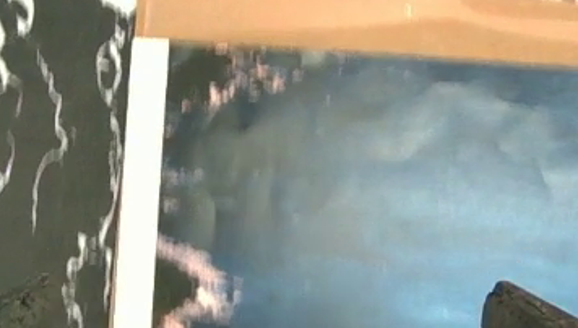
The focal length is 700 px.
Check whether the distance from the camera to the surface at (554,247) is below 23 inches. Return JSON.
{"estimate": true}
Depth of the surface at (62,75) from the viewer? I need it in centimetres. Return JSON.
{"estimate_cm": 33}
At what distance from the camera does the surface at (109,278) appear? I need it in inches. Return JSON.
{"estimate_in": 13}
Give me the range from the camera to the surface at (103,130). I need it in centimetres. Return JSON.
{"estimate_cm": 33}
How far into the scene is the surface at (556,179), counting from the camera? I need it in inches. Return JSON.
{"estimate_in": 13}
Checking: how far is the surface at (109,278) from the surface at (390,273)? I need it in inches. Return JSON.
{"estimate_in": 5}
